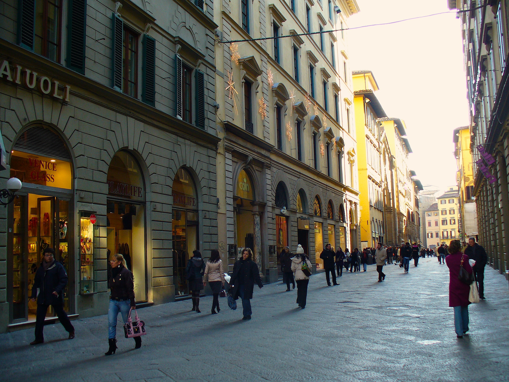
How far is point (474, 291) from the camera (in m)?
9.330
